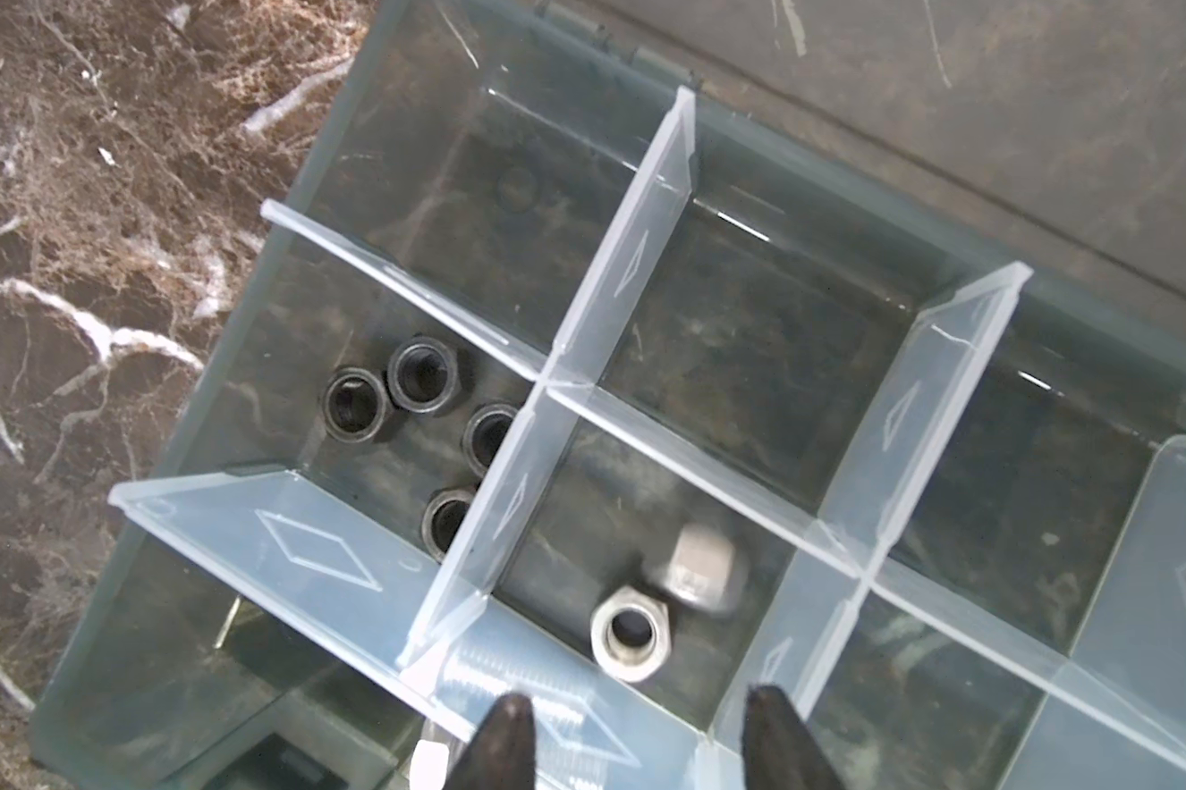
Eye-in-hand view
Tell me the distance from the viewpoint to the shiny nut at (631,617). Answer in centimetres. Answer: Its depth is about 17.0 cm.
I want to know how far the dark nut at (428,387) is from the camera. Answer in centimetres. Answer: It's roughly 17.8 cm from the lens.
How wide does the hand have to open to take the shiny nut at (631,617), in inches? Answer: Probably around 0.8 in.
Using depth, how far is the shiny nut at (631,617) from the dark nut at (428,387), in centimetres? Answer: Approximately 8.6 cm.
